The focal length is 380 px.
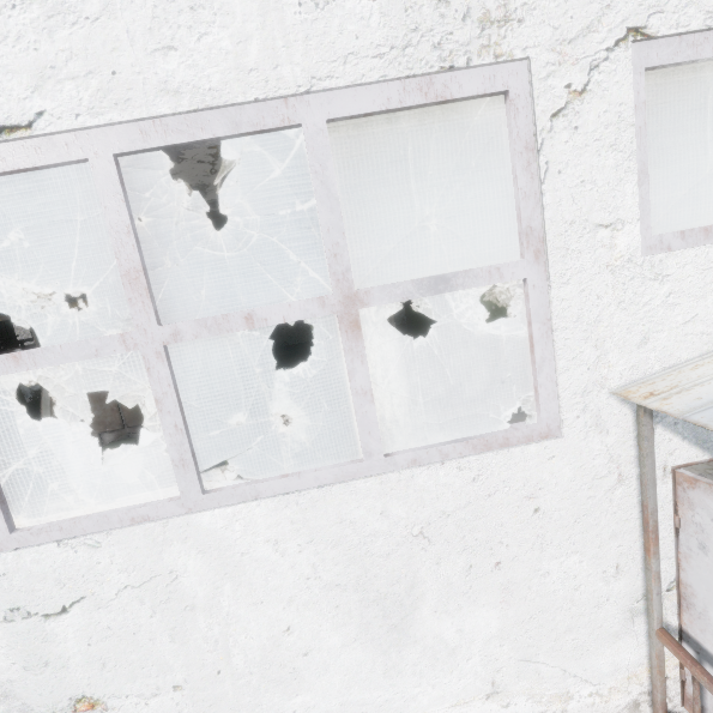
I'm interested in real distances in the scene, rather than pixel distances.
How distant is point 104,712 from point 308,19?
16.0 feet

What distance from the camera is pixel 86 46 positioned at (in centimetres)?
207

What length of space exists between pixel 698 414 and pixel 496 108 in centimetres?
801

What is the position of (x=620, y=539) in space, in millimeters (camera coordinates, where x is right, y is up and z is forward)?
(2003, -1392, 3019)

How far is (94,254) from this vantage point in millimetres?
15617

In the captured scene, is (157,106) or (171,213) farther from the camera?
(171,213)

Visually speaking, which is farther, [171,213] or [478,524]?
[171,213]

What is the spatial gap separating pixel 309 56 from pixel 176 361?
7.94m

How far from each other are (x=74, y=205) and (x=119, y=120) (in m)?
9.04

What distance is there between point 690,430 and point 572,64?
267cm

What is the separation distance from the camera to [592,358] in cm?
273

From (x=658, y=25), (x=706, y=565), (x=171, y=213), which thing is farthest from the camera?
(x=171, y=213)

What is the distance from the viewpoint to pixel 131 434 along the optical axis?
29.6 feet

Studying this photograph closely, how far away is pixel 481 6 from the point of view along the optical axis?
88.4 inches

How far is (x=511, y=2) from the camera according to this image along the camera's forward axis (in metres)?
2.26

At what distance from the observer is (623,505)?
117 inches

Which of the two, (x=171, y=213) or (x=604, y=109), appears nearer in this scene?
(x=604, y=109)

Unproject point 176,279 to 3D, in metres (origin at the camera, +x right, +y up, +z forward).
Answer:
(-9.30, 3.98, 19.44)

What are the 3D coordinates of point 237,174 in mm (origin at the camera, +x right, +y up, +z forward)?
(-2848, 4366, 8977)

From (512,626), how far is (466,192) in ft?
50.0

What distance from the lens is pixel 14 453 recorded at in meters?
13.1

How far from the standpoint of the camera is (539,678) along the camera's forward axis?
10.4 feet

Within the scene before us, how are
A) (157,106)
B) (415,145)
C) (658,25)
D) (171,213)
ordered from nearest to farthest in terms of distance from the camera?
(157,106)
(658,25)
(415,145)
(171,213)
